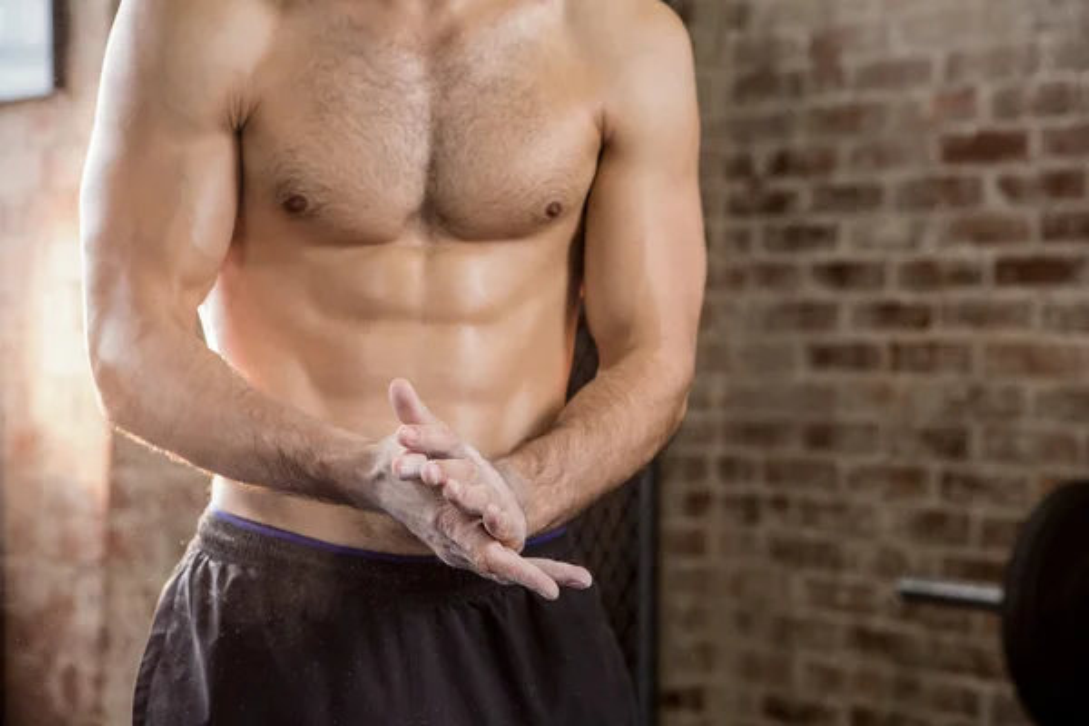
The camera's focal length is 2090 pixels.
Figure out the length of the shorts waistband. [centimeters] 34
